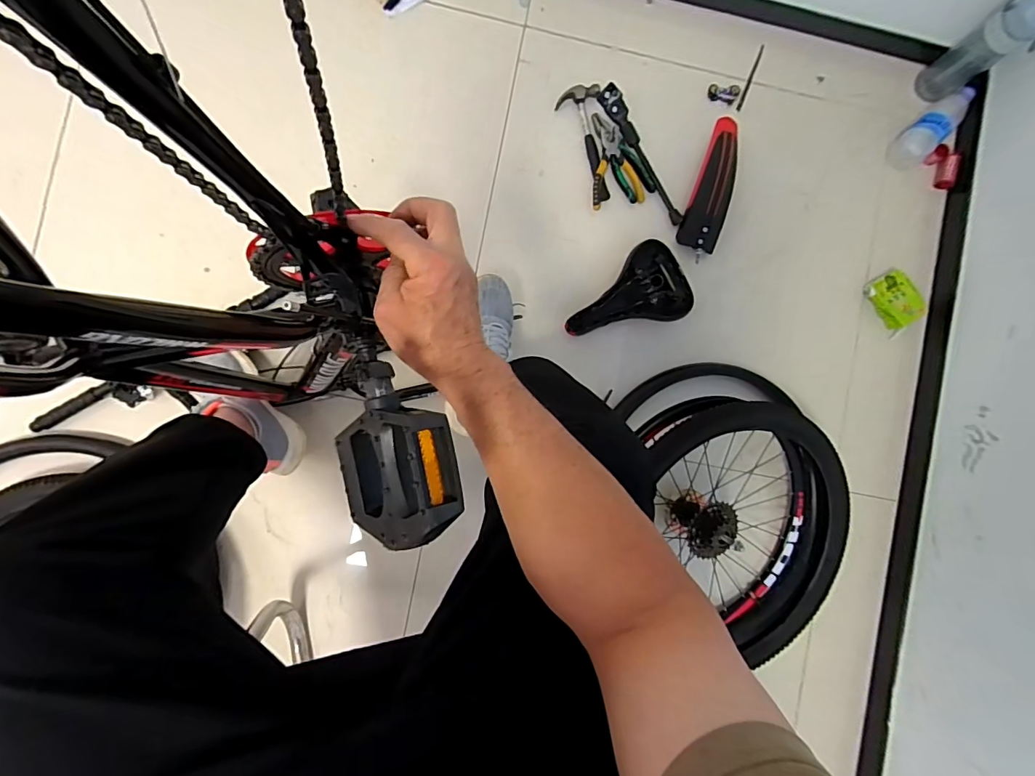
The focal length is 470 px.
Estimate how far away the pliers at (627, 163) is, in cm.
92.8
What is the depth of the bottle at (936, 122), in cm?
92.1
